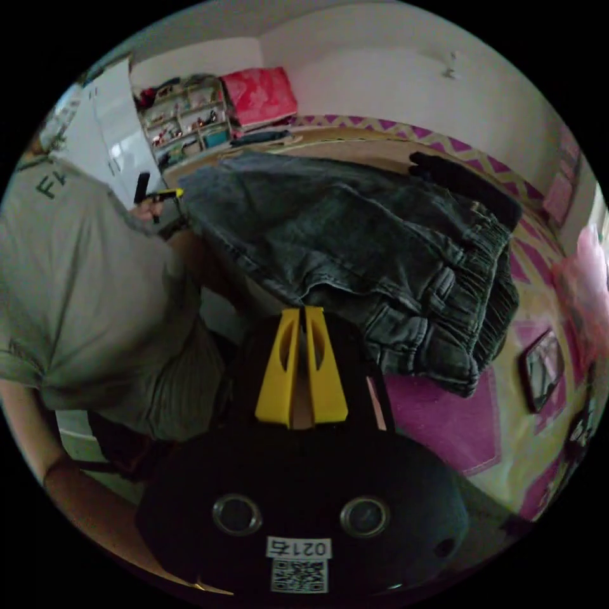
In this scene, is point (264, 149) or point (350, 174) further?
point (264, 149)

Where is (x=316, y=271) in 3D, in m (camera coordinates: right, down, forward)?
(0.012, -0.050, 0.234)

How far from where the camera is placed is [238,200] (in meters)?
0.430

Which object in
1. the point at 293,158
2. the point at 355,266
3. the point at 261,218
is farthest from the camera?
the point at 293,158

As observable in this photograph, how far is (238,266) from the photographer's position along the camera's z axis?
11.20 inches

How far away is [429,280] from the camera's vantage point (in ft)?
0.720

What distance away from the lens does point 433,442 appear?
0.452 feet

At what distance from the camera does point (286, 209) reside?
1.198 ft

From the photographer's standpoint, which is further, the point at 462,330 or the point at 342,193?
the point at 342,193

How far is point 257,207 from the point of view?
39.4 centimetres

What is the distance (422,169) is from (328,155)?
0.421 m

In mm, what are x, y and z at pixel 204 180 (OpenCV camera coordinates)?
(-463, -577, 605)

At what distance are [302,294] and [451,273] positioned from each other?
8.72 inches

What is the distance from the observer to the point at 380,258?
0.831ft

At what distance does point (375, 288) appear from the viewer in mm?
220

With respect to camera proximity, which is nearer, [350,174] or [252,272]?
[252,272]

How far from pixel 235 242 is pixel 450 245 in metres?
0.382

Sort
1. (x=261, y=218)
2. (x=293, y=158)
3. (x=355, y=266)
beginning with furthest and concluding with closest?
1. (x=293, y=158)
2. (x=261, y=218)
3. (x=355, y=266)

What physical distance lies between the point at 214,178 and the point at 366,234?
0.732 meters

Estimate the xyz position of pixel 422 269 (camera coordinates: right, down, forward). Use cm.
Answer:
(17.0, -5.9, 22.9)

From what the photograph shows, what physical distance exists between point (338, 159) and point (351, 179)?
0.942 ft

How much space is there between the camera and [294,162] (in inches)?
22.71

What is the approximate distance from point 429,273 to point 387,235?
0.315 feet
